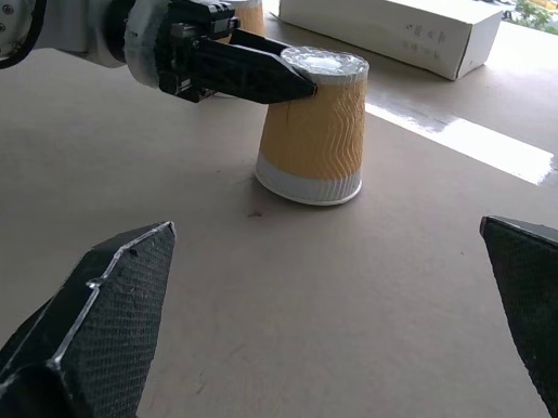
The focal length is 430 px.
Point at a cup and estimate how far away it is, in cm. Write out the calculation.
Pixel: (311, 143)
Endpoints: (304, 203), (328, 51)
Apparent size = sqrt((328 - 304)**2 + (203 - 51)**2) = 154 px
True size ~ 10.0 cm
Distance = focal length * true size / apparent size = 430 * 10.0 / 154 = 27.9 cm
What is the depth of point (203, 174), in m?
0.304
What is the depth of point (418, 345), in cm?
20.1
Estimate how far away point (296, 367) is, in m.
0.190
